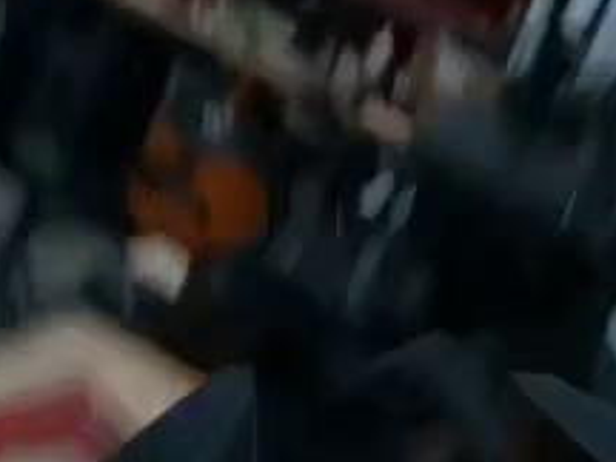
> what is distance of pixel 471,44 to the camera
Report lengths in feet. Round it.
11 feet
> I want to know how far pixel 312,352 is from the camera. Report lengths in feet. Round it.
1 foot
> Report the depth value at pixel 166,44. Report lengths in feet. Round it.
10 feet
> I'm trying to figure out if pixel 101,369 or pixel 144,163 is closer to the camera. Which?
pixel 101,369
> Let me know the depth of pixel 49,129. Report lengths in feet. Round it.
10 feet
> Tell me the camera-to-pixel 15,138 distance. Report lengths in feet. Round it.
10 feet
